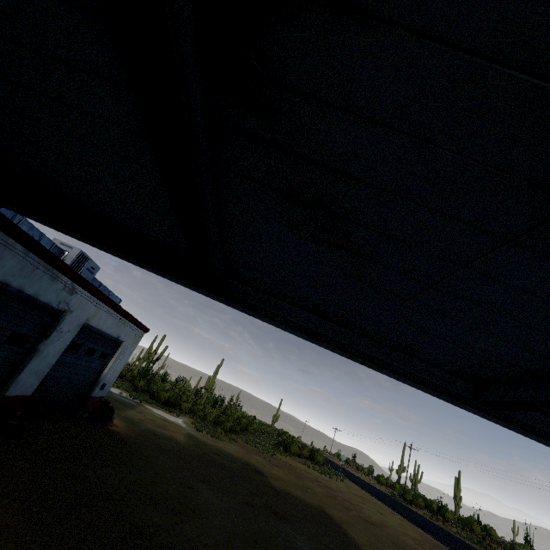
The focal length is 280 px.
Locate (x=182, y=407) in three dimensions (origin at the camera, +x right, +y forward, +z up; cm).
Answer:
(-1103, 3284, -1586)

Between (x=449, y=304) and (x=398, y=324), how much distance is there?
28.1 inches

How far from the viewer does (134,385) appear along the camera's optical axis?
32.5m

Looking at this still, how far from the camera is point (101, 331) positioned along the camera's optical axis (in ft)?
34.0

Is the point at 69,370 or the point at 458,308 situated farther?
the point at 69,370

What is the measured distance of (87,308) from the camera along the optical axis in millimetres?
8836

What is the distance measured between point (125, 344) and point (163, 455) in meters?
5.13

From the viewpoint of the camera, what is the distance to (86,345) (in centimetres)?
991

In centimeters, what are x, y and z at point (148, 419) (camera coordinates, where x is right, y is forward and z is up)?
(-857, 1859, -979)

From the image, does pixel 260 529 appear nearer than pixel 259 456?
Yes

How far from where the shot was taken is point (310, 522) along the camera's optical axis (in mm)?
11742

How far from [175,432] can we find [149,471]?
962 cm

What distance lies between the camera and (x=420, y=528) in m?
22.3

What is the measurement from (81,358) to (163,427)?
35.5 ft

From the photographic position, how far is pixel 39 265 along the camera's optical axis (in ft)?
21.5

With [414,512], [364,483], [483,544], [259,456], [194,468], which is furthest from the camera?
[364,483]

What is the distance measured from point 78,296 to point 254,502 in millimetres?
10354

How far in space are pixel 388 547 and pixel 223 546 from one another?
11.3m

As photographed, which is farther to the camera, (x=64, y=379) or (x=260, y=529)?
(x=64, y=379)

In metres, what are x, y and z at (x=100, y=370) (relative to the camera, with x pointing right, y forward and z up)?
(-7.33, 11.59, -4.04)

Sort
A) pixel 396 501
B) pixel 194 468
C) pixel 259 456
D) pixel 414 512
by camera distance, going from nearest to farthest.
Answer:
pixel 194 468, pixel 259 456, pixel 414 512, pixel 396 501

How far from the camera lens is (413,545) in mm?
15828

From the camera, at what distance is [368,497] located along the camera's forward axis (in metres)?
28.0
